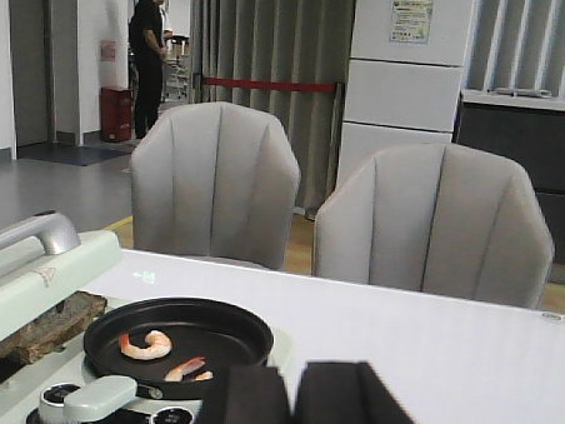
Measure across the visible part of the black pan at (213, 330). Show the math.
True size ≈ 15.7 cm
Opposite edges: (85, 348), (270, 348)
Size in the image = 270 − 85 = 185 px
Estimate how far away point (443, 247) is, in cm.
134.0
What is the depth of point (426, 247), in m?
1.362
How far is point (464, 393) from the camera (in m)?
0.648
